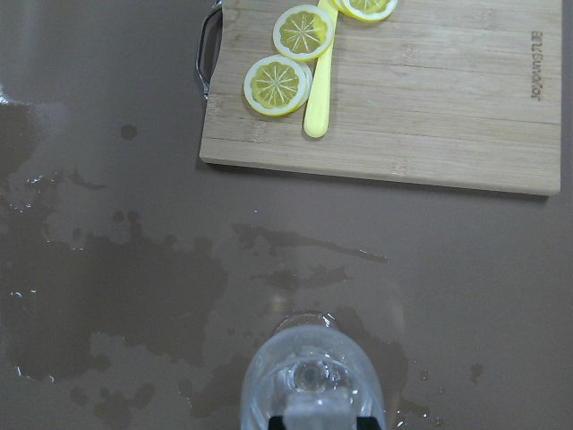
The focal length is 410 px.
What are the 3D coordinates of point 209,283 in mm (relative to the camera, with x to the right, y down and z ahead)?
(-73, 65, 385)

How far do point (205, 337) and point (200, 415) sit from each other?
0.220ft

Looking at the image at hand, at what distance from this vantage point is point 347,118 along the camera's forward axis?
386 millimetres

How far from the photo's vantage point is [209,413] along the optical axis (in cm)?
36.6

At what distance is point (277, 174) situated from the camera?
39.7cm

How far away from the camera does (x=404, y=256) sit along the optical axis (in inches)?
14.95

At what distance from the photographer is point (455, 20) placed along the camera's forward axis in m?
0.396

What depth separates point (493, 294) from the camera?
37.1cm

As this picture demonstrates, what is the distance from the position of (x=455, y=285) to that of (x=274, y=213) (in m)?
0.177

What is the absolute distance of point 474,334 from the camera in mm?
366

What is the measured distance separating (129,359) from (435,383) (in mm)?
274

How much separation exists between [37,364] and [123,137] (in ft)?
0.744

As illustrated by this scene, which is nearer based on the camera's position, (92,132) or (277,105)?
(277,105)

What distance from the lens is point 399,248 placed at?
38.1 cm

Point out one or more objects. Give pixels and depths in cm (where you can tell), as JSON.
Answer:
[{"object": "glass", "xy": [309, 377]}, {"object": "cube", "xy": [318, 415], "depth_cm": 14.4}]

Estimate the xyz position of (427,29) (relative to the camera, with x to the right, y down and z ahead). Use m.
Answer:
(0.134, -0.177, 0.396)

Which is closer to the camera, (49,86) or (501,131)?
(501,131)
